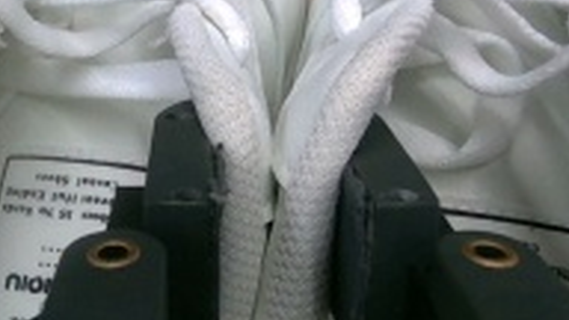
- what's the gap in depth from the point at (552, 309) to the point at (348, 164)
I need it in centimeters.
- 2.2 cm
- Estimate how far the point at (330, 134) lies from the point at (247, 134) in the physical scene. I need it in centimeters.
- 1.2 cm
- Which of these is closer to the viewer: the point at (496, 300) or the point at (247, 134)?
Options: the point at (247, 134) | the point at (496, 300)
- the point at (496, 300)
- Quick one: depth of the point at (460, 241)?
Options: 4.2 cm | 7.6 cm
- 7.6 cm
